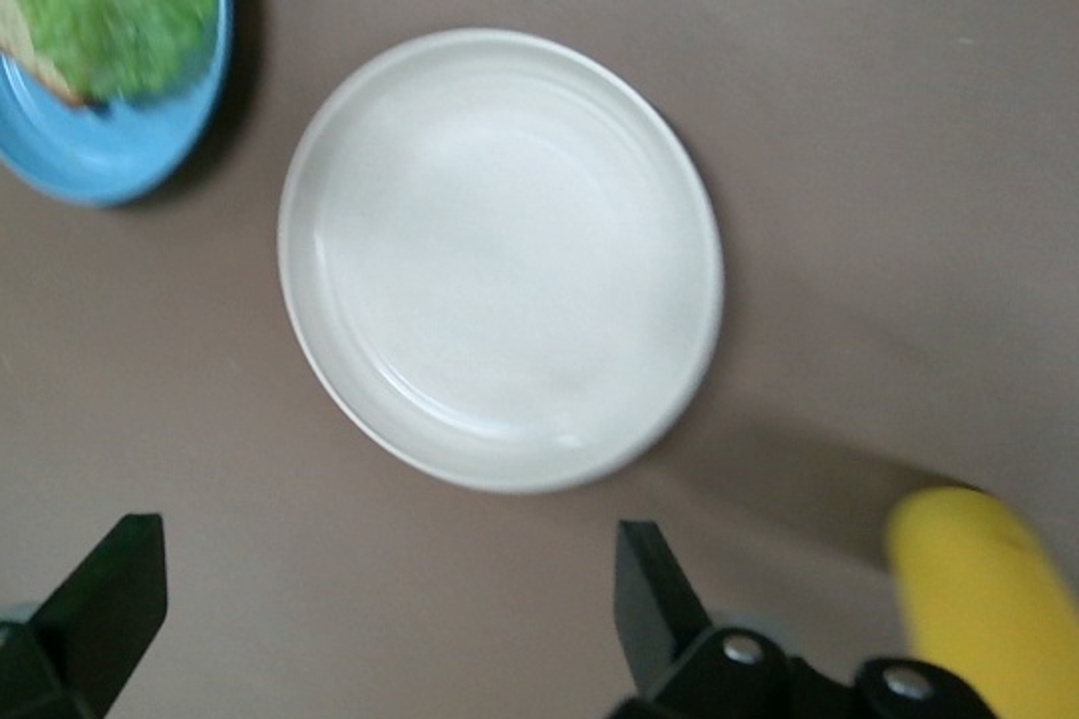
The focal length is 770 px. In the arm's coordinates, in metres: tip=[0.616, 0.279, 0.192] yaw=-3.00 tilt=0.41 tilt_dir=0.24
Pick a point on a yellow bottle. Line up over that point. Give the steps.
Yellow bottle: pixel (990, 604)
Where the gripper would land: (588, 331)
Error right in the picture ≈ 0.138 m
Error up in the picture ≈ -0.055 m
Picture right, in the arm's axes = (cos(yaw), sin(yaw)) = (cos(-3.00), sin(-3.00)) = (-0.990, -0.141)
Picture up, in the arm's axes = (-sin(yaw), cos(yaw)) = (0.141, -0.990)
Move = error right × picture right + error up × picture up = 0.138 × (-0.990, -0.141) + (-0.055) × (0.141, -0.990) = (-0.144, 0.035) m
New position = tip + move = (0.616, 0.279) + (-0.144, 0.035) = (0.472, 0.314) m
Length of the move = √((-0.144)² + 0.035²) = 0.148 m
Lined up already (within 0.02 m)? 0.148 ≥ 0.02, so no
